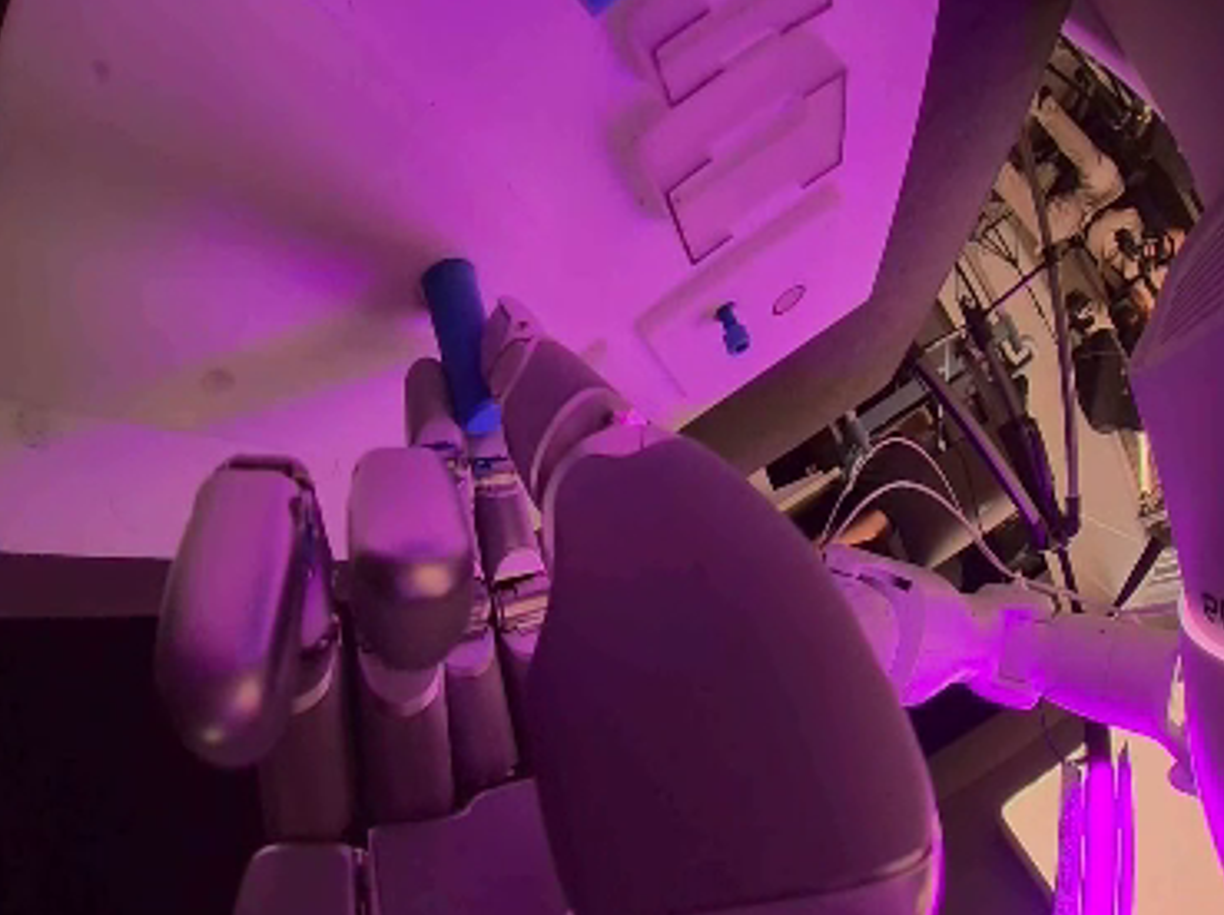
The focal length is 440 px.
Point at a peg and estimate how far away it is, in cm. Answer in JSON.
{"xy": [459, 339], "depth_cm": 11.8}
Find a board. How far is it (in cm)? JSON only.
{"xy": [243, 147], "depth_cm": 6.9}
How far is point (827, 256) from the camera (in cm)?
22.1
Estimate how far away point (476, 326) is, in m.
0.119
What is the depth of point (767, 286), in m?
0.219
